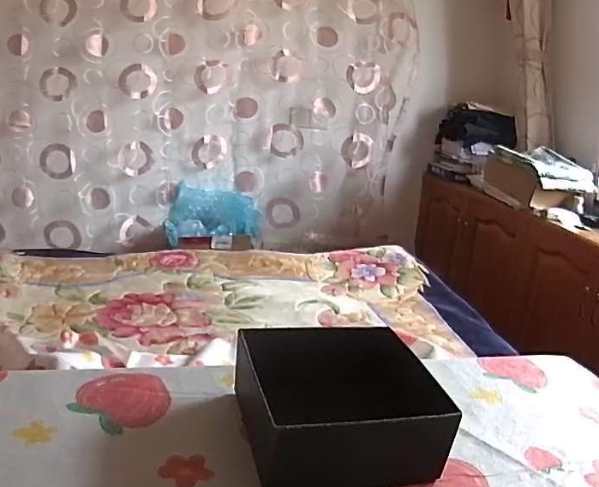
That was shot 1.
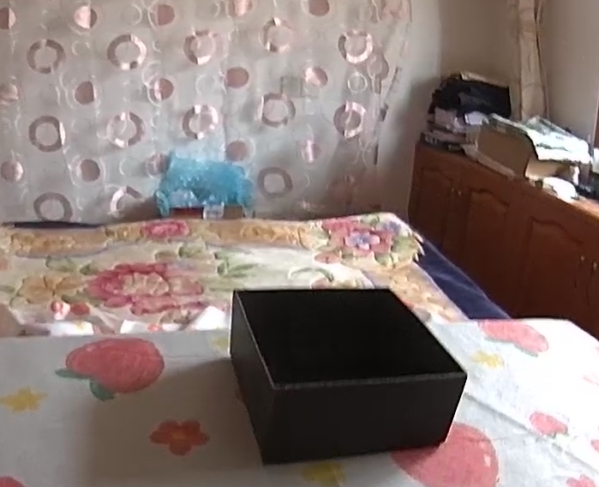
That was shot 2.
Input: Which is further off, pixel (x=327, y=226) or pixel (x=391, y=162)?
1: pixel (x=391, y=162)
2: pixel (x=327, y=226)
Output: 1: pixel (x=391, y=162)
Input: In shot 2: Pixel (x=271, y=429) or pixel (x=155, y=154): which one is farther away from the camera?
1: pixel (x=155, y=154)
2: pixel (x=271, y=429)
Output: 1: pixel (x=155, y=154)
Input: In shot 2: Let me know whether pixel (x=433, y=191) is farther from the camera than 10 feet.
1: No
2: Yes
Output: 1: No
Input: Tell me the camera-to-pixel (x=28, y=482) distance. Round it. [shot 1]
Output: 1 foot
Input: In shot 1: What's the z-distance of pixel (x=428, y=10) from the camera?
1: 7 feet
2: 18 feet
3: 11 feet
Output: 1: 7 feet
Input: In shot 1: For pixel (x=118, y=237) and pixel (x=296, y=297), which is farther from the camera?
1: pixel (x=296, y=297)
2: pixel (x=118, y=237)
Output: 2: pixel (x=118, y=237)
